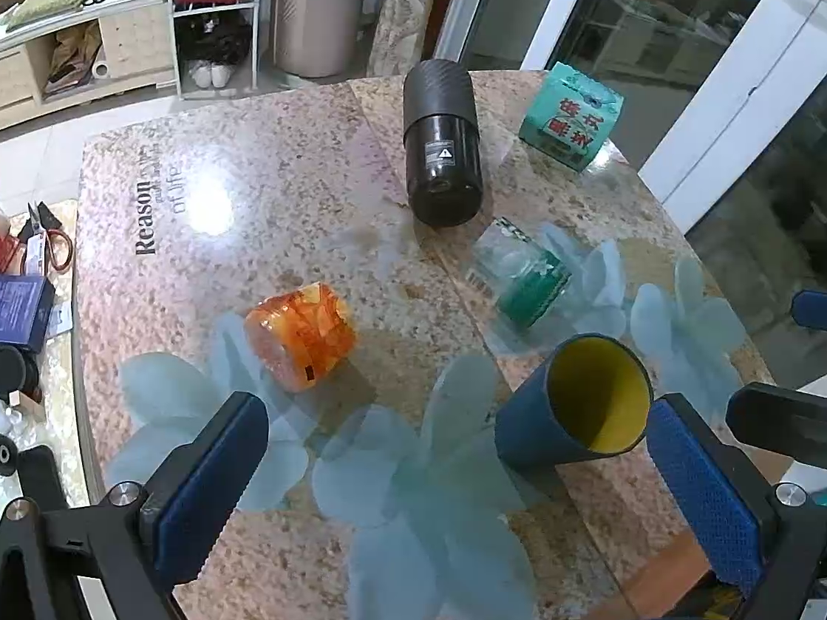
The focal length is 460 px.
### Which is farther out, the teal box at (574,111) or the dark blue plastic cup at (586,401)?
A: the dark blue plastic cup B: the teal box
B

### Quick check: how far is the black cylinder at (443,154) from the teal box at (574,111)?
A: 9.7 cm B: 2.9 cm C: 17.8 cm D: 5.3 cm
C

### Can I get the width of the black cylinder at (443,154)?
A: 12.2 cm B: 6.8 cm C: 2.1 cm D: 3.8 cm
B

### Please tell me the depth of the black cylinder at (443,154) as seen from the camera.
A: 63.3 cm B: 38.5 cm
B

